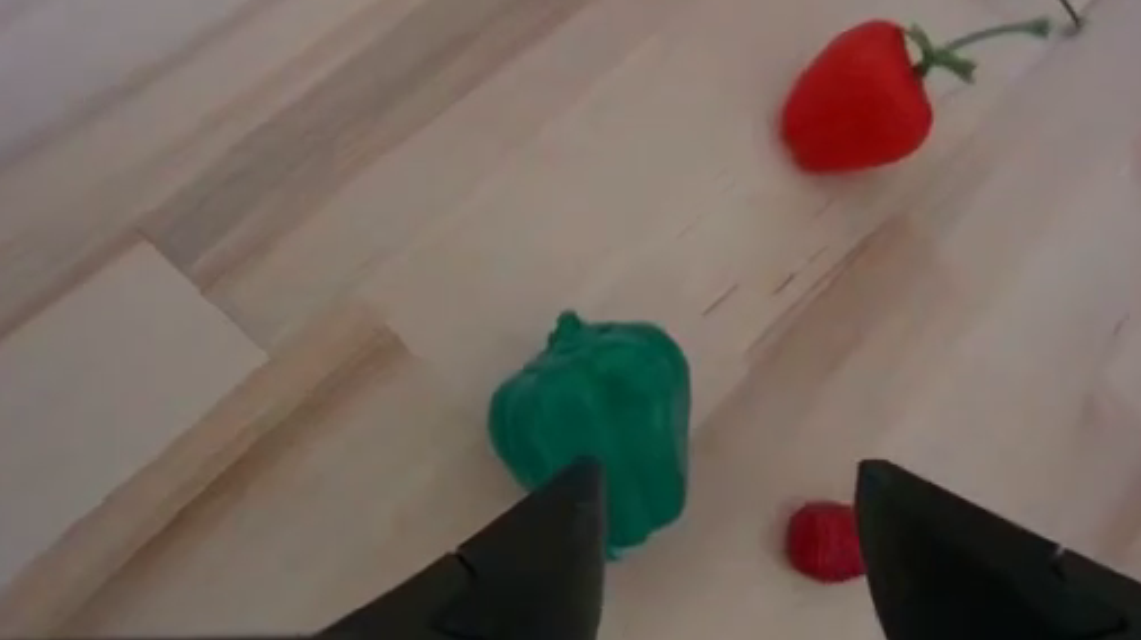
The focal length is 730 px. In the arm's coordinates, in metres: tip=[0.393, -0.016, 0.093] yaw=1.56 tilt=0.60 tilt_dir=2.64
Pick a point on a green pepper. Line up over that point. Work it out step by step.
Green pepper: at (596, 420)
Spot straight below the gripper: (624, 499)
Offset right in the picture ≈ -0.008 m
Offset up in the picture ≈ 0.018 m
Picture right, in the arm's axes = (cos(yaw), sin(yaw)) = (cos(1.56), sin(1.56)) = (0.011, 1.000)
Picture up, in the arm's axes = (-sin(yaw), cos(yaw)) = (-1.000, 0.011)
Move = offset right · picture right + offset up · picture up = -0.008 · (0.011, 1.000) + 0.018 · (-1.000, 0.011) = (-0.018, -0.008) m
Target = tip + move = (0.393, -0.016) + (-0.018, -0.008) = (0.375, -0.024) m
Length of the move = √((-0.018)² + (-0.008)²) = 0.01970 m
Lined up before the move (within 0.02 m)? 0.01970 < 0.02, so yes
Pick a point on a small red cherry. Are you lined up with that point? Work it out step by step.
Small red cherry: at (826, 539)
Spot straight below the gripper: (624, 499)
Offset right in the picture ≈ 0.065 m
Offset up in the picture ≈ -0.011 m
Picture right, in the arm's axes = (cos(yaw), sin(yaw)) = (cos(1.56), sin(1.56)) = (0.011, 1.000)
Picture up, in the arm's axes = (-sin(yaw), cos(yaw)) = (-1.000, 0.011)
Move = offset right · picture right + offset up · picture up = 0.065 · (0.011, 1.000) + (-0.011) · (-1.000, 0.011) = (0.012, 0.065) m
Target = tip + move = (0.393, -0.016) + (0.012, 0.065) = (0.405, 0.049) m
Length of the move = √(0.012² + 0.065²) = 0.066 m
Lined up (within 0.02 m)? 0.066 ≥ 0.02, so no
